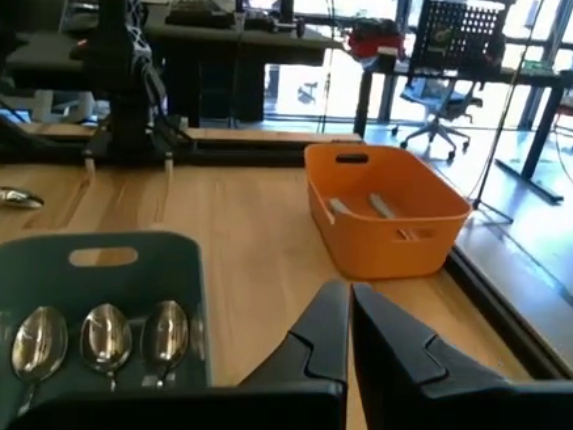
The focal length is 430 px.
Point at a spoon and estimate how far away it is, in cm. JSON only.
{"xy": [39, 344], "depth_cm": 29.3}
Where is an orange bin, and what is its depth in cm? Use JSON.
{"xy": [404, 243], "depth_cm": 40.9}
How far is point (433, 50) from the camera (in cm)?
216.1
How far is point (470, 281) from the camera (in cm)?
42.7
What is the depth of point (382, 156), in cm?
57.3
